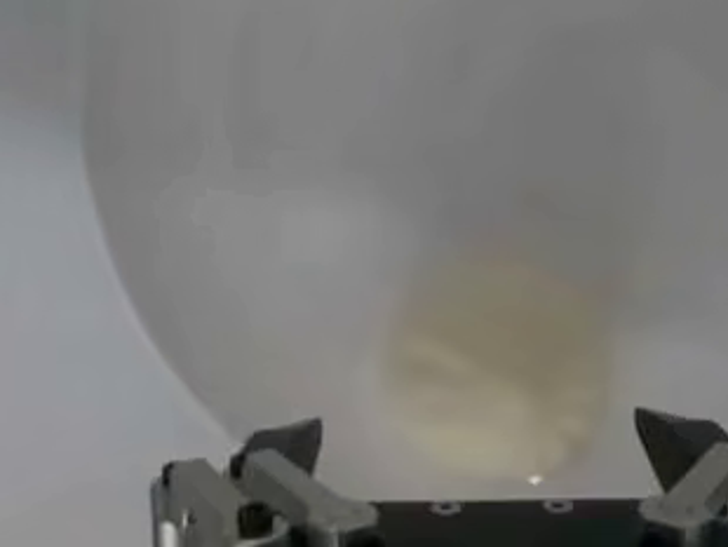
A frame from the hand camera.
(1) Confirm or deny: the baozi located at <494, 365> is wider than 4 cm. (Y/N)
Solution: Y
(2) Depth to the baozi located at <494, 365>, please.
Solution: It's 284 mm away.
